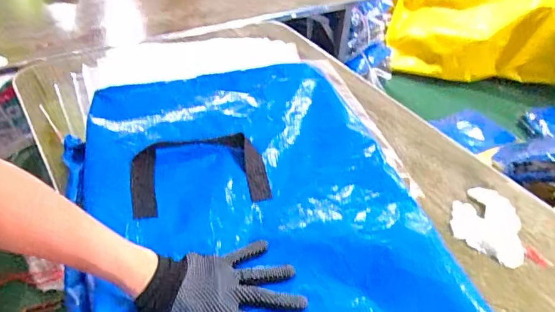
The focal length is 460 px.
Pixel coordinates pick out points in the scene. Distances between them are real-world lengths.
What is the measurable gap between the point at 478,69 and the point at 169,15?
4.262 ft

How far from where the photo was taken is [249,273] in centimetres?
52.1

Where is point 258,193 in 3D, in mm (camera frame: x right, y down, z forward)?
(-26, 51, 611)

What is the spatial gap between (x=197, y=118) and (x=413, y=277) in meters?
0.362

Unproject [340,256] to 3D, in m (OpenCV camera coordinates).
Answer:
(0.075, 0.119, 0.541)

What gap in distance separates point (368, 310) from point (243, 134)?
0.915 feet

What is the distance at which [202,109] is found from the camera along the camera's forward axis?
674 millimetres

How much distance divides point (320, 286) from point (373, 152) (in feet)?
0.723

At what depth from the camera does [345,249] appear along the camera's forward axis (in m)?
0.544

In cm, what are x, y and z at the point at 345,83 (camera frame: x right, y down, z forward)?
(13.6, -14.6, 91.0)

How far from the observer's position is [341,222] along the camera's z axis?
57.5 centimetres

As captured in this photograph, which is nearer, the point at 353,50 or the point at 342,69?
the point at 342,69

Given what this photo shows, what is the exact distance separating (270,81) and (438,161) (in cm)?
30.0

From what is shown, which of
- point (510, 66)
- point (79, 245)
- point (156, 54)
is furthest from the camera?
point (510, 66)

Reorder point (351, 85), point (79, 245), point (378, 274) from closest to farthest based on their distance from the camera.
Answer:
point (79, 245) < point (378, 274) < point (351, 85)

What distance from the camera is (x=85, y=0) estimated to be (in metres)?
1.169

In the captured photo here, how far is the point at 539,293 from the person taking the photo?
55.3cm

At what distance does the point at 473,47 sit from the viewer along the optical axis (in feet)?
5.845

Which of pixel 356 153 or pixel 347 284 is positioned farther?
pixel 356 153

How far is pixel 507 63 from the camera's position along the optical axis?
5.852 feet

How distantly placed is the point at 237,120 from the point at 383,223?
9.87 inches

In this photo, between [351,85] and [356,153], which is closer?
[356,153]

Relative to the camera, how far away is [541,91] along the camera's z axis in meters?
1.877
